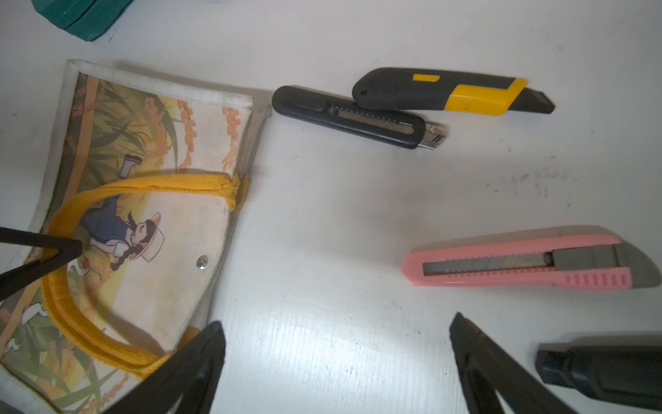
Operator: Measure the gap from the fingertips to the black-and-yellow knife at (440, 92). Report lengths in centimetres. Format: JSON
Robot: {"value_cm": 18.2}
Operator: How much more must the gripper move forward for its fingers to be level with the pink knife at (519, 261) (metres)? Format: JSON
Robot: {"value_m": 0.073}
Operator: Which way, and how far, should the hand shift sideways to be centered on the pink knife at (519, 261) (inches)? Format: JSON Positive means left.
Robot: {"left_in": -5.4}
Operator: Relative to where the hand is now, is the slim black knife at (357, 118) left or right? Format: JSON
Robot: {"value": "right"}
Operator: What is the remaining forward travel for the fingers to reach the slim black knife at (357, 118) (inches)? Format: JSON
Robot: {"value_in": 6.1}
